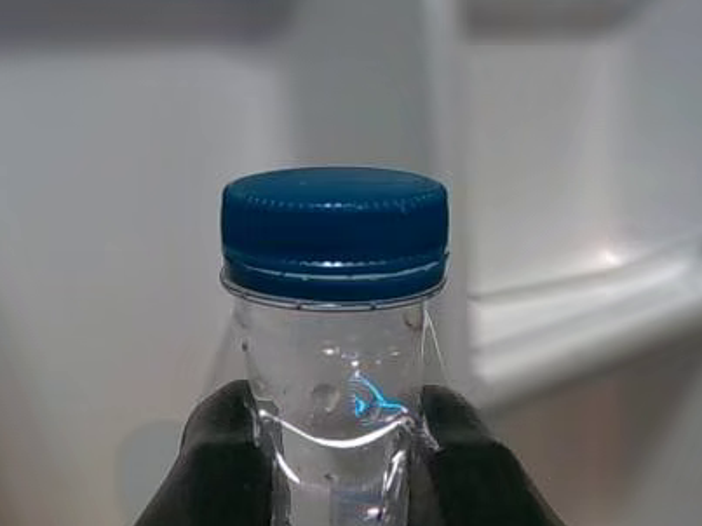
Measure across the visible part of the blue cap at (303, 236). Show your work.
Real size ≈ 2.6 cm
Edge pixels: (222, 236), (448, 236)
Size in pixels = 448 − 222 = 226 px
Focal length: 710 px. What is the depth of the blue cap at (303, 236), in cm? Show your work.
Distance = focal length × real size ÷ size in pixels = 710 × 2.6 ÷ 226 = 8.2 cm
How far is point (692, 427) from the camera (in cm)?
31.4
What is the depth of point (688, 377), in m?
0.308
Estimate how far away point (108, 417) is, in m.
0.203
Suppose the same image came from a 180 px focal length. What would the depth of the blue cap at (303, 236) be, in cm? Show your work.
Distance = focal length × real size ÷ size in pixels = 180 × 2.6 ÷ 226 = 2.1 cm
